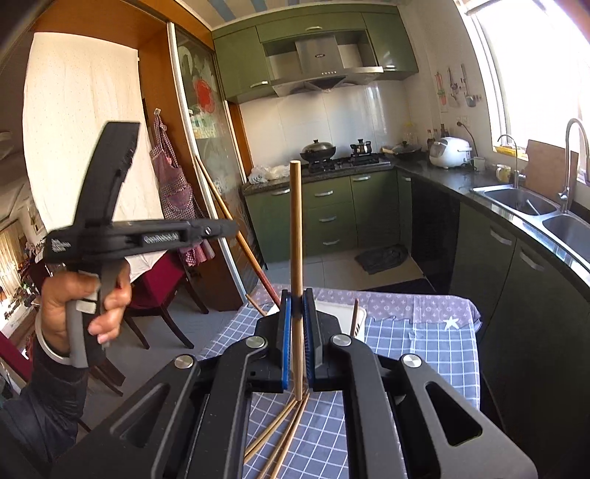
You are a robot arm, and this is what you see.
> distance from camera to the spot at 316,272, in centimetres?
Roughly 197.3 centimetres
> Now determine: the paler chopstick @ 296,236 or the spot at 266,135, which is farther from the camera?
The spot at 266,135
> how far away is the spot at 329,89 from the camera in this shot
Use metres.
Roughly 1.704 metres
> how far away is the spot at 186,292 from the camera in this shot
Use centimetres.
Roughly 207.1 centimetres
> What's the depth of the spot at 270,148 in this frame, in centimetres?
Roughly 214.0 centimetres
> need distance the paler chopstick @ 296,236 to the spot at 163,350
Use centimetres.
Roughly 180.0 centimetres
